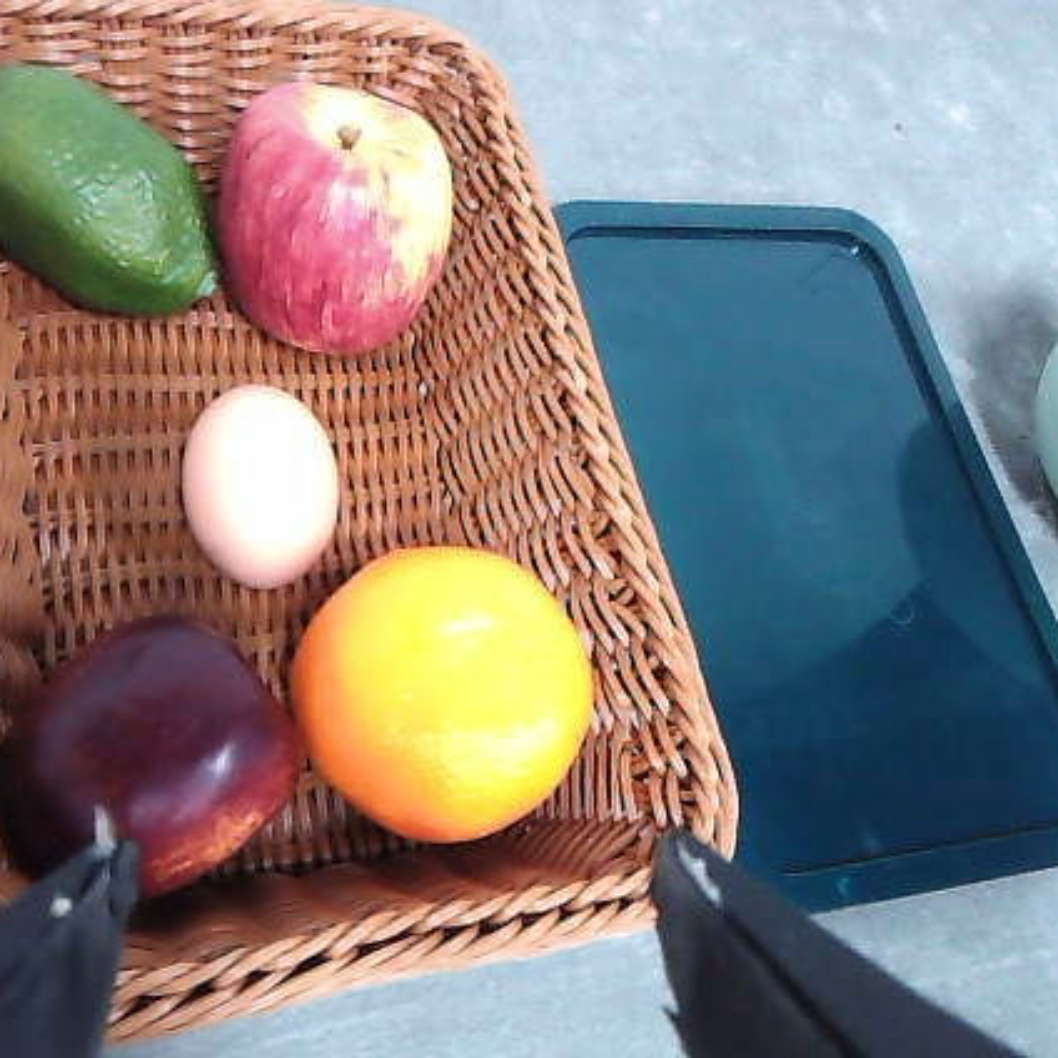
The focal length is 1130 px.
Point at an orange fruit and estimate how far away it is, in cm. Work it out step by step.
Location: (440, 679)
Endpoints: (342, 589), (548, 795)
Size in the image = √((548 − 342)² + (795 − 589)²) = 291 px
Real size ≈ 7.3 cm
Depth = focal length × real size ÷ size in the image = 1130 × 7.3 ÷ 291 = 28.3 cm
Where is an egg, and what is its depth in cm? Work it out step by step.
Location: (258, 455)
Endpoints: (260, 385), (260, 587)
Size in the image = 587 − 385 = 202 px
Real size ≈ 5.7 cm
Depth = focal length × real size ÷ size in the image = 1130 × 5.7 ÷ 202 = 31.9 cm
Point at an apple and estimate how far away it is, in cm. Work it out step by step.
Location: (335, 200)
Endpoints: (311, 347), (356, 91)
Size in the image = √((356 − 311)² + (347 − 91)²) = 260 px
Real size ≈ 7.5 cm
Depth = focal length × real size ÷ size in the image = 1130 × 7.5 ÷ 260 = 32.6 cm
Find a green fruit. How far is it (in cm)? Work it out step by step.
Location: (86, 198)
Endpoints: (30, 269), (141, 121)
Size in the image = √((141 − 30)² + (269 − 121)²) = 185 px
Real size ≈ 5.4 cm
Depth = focal length × real size ÷ size in the image = 1130 × 5.4 ÷ 185 = 33.0 cm
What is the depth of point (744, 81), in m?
0.51
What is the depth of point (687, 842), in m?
0.12
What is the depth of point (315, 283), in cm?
32.7
